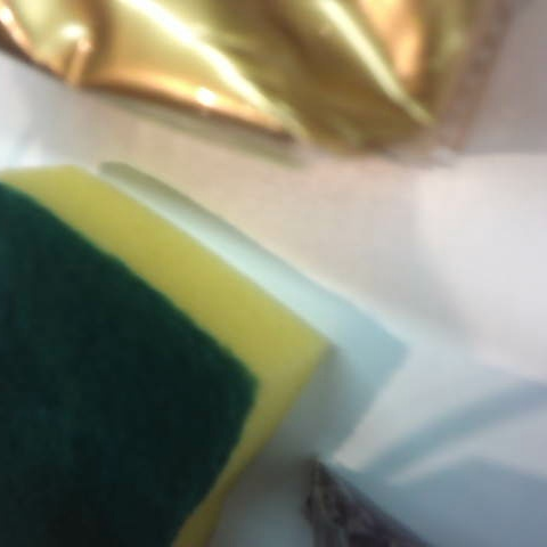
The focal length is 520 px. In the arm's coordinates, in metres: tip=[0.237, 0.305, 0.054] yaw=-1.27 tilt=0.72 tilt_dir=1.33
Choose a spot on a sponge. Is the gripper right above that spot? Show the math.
Sponge: pixel (90, 377)
Where the gripper would land: (149, 473)
Gap right in the picture ≈ -0.014 m
Gap up in the picture ≈ 0.016 m
Picture right, in the arm's axes = (cos(yaw), sin(yaw)) = (cos(-1.27), sin(-1.27)) = (0.296, -0.955)
Picture up, in the arm's axes = (-sin(yaw), cos(yaw)) = (0.955, 0.296)
Move = gap right × picture right + gap up × picture up = -0.014 × (0.296, -0.955) + 0.016 × (0.955, 0.296) = (0.011, 0.018) m
Target = tip + move = (0.237, 0.305) + (0.011, 0.018) = (0.248, 0.323) m
Distance to move = √(0.011² + 0.018²) = 0.021 m
Lined up (within 0.02 m)? 0.021 ≥ 0.02, so no
